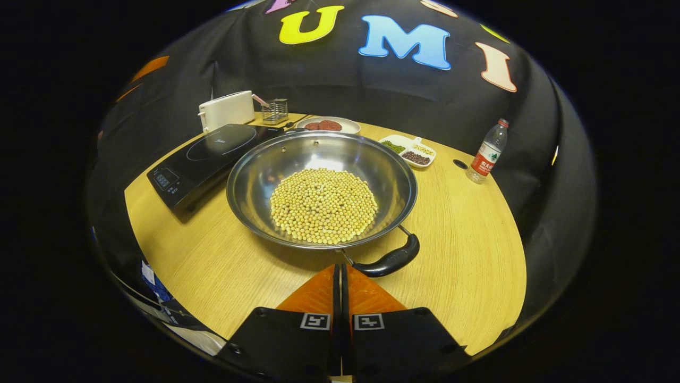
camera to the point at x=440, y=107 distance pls I'd say 19.5 in.
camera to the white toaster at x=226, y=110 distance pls I'd say 17.2 in.
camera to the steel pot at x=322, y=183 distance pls I'd say 11.6 in.
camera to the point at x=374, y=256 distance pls I'd say 8.4 in.
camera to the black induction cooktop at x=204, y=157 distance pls I'd say 10.9 in.
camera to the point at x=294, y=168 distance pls I'd say 12.3 in.
